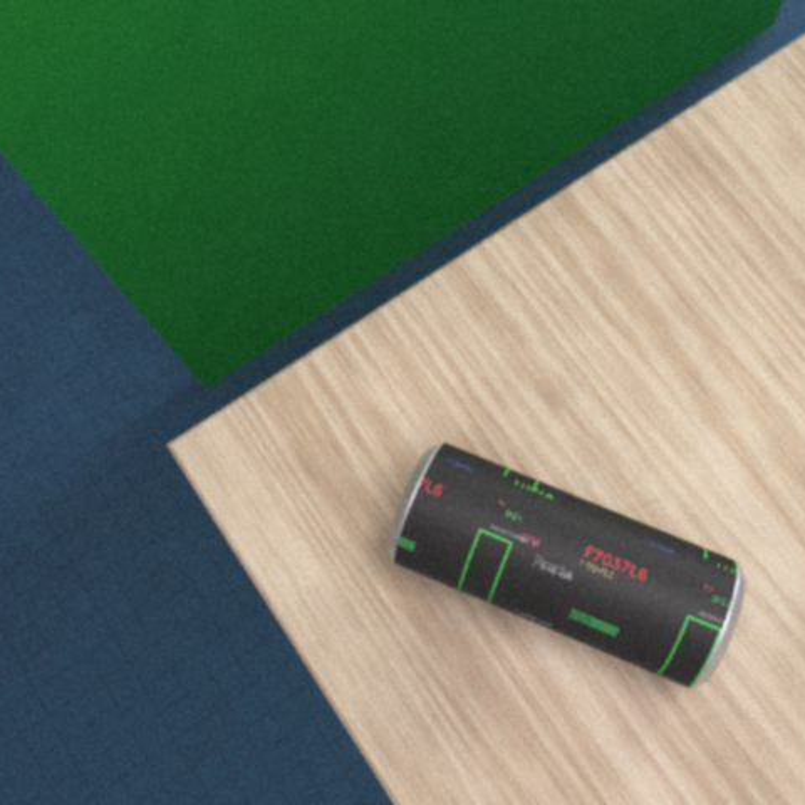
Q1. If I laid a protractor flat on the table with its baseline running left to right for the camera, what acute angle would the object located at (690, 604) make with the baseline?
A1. approx. 24 deg

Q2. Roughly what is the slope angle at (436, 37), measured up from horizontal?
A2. approx. 90 deg

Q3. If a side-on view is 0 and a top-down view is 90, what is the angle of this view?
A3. approx. 73 deg

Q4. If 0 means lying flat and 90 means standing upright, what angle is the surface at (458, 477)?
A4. approx. 26 deg

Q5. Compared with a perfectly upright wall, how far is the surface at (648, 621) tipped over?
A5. approx. 63 deg

